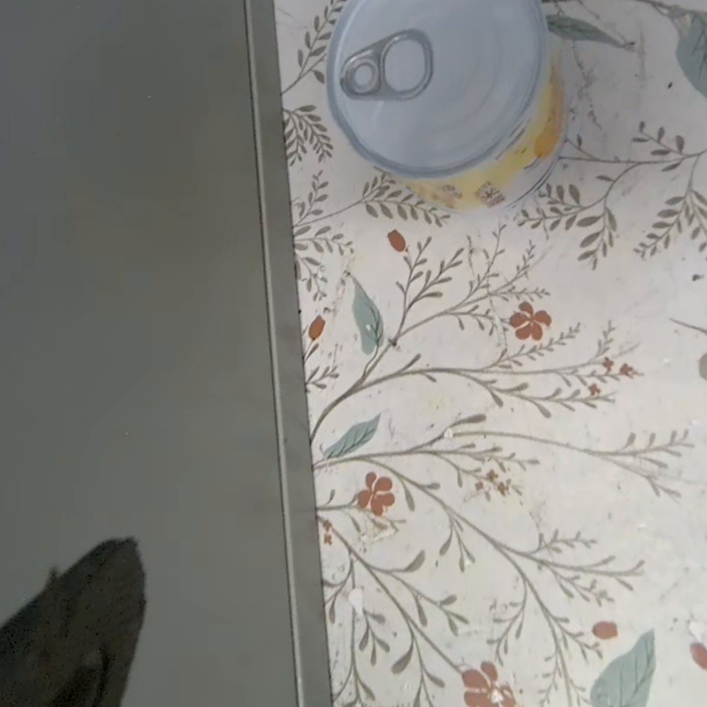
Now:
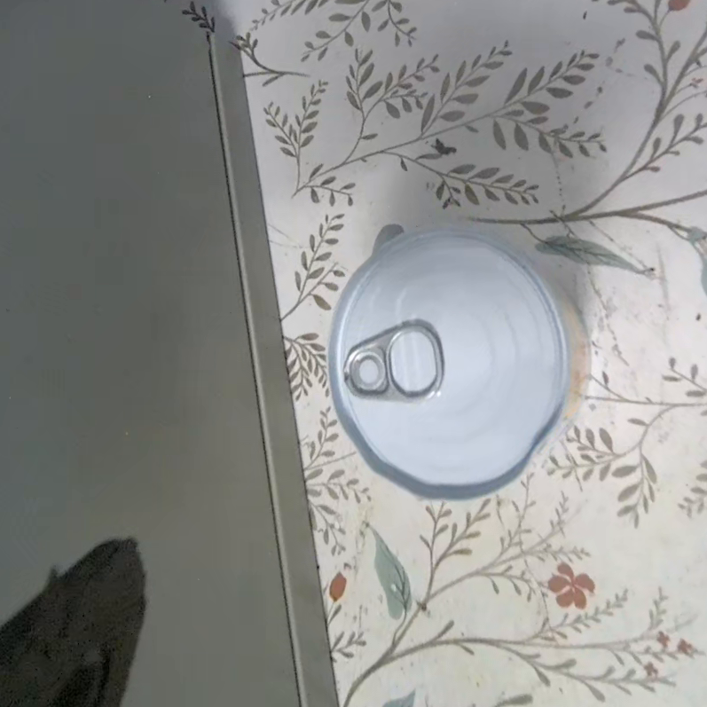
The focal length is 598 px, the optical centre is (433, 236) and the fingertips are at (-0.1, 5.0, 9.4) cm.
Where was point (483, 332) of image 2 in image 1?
[471, 40]
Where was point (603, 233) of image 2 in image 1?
[591, 12]
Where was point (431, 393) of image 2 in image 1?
[419, 91]
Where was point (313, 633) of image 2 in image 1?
[291, 369]
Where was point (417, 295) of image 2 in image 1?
[414, 8]
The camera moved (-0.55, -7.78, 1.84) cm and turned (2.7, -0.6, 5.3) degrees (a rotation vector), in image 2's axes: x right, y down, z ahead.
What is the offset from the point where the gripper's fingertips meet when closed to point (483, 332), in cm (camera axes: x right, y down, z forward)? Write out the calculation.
Match in image 1: (471, 40)
Lens distortion: small
With the camera's turn undone = (471, 40) rotated by (-2.7, 0.6, -5.3) degrees = (460, 68)
Parallax in y = 68 - 332 = -264 px
Pixels from centre = 68 - 236 = -168 px
Depth = (focal length · move down - pixels from centre · move ahead) / parallax = (598 · (-7.78) - (-168) · 1.84) / (-264) = (-4652.44 - (-309.12)) / (-264) = -4343.32 / (-264) = 16.5 cm
Right of the camera = (x - centre x) · depth / focal length = (483 - 433) · 16.5 / 598 = 1.4 cm
Down from the camera = (y - centre y) · depth / focal length = (332 - 236) · 16.5 / 598 = 2.6 cm
Offset = (right, down, depth) - fingertips = (1.4, 2.6, 16.5) - (-0.1, 5.0, 9.4) = (1.5, -2.4, 7.1) cm
Between the fingers? no
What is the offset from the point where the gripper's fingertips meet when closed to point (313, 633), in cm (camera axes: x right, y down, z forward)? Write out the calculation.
Match in image 1: (291, 369)
Lens distortion: small
With the camera's turn undone = (291, 369) rotated by (-2.7, 0.6, -5.3) degrees = (310, 411)
Parallax in y = 411 - 633 = -222 px
Pixels from centre = 411 - 236 = 175 px
Depth = (focal length · move down - pixels from centre · move ahead) / parallax = (598 · (-7.78) - 175 · 1.84) / (-222) = (-4652.44 - 322) / (-222) = -4974.44 / (-222) = 22.4 cm
Right of the camera ≈ -4.5 cm
Down from the camera ≈ 14.0 cm
Offset = (right, down, depth) - fingertips = (-4.5, 14.0, 22.4) - (-0.1, 5.0, 9.4) = (-4.4, 9.0, 13.0) cm
Between the fingers? no
